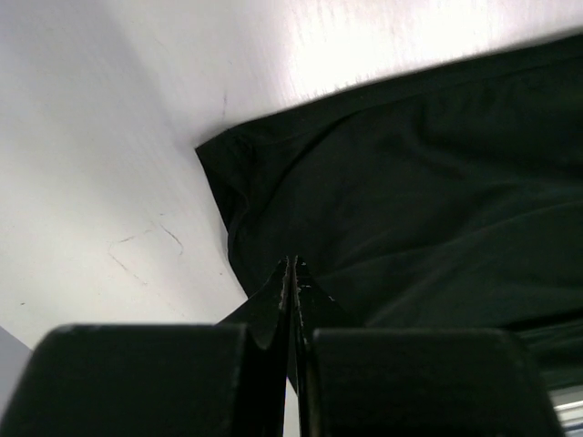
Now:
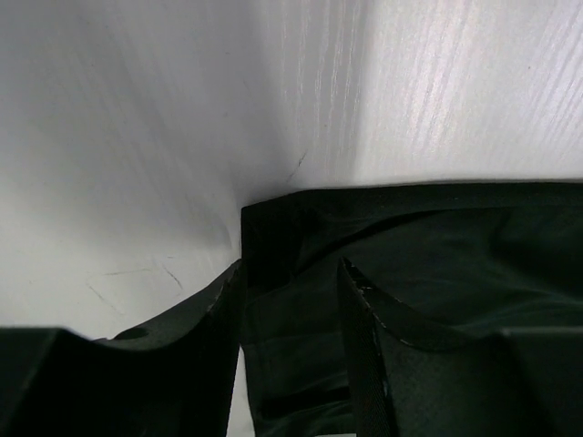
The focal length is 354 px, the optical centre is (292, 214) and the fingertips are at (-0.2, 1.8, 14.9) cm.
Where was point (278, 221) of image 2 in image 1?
[228, 156]
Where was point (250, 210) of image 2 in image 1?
[203, 151]
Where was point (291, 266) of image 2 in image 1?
[258, 201]
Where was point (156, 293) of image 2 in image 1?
[163, 254]
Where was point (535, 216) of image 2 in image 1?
[450, 99]
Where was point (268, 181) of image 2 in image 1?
[208, 121]
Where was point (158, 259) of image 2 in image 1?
[154, 218]
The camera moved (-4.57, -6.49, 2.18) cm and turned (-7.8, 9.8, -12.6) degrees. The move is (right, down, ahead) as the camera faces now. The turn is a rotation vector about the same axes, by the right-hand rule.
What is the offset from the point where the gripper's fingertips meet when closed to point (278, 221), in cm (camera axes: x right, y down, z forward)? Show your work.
Match in image 1: (228, 156)
Lens distortion: small
With the camera's turn undone = (228, 156) rotated by (7.8, -9.8, 12.6) degrees = (181, 81)
Disparity in y = 81 - 221 = -140 px
Pixels from centre = 81 - 214 = -133 px
Depth = (focal length * move down - pixels from centre * move ahead) / disparity = (354 * (-6.49) - (-133) * 2.18) / (-140) = (-2297.46 - (-289.94)) / (-140) = -2007.52 / (-140) = 14.3 cm
Right of the camera = (x - centre x) * depth / focal length = (278 - 292) * 14.3 / 354 = -0.6 cm
Down from the camera = (y - centre y) * depth / focal length = (221 - 214) * 14.3 / 354 = 0.3 cm
From the fingertips = (right, down, depth) - fingertips = (-0.6, 0.3, 14.3) - (-0.2, 1.8, 14.9) = (-0.4, -1.5, -0.6) cm
Is that point where the fingertips would close? maybe
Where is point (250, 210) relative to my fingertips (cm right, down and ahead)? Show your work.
Match in image 1: (203, 151)
Lens distortion: small
With the camera's turn undone = (203, 151) rotated by (7.8, -9.8, 12.6) degrees = (154, 68)
Disparity in y = 68 - 210 = -142 px
Pixels from centre = 68 - 214 = -146 px
Depth = (focal length * move down - pixels from centre * move ahead) / disparity = (354 * (-6.49) - (-146) * 2.18) / (-142) = (-2297.46 - (-318.28)) / (-142) = -1979.18 / (-142) = 13.9 cm
Right of the camera = (x - centre x) * depth / focal length = (250 - 292) * 13.9 / 354 = -1.6 cm
Down from the camera = (y - centre y) * depth / focal length = (210 - 214) * 13.9 / 354 = -0.2 cm
From the fingertips = (right, down, depth) - fingertips = (-1.6, -0.2, 13.9) - (-0.2, 1.8, 14.9) = (-1.4, -2.0, -1.0) cm
Is that point where the fingertips would close? no
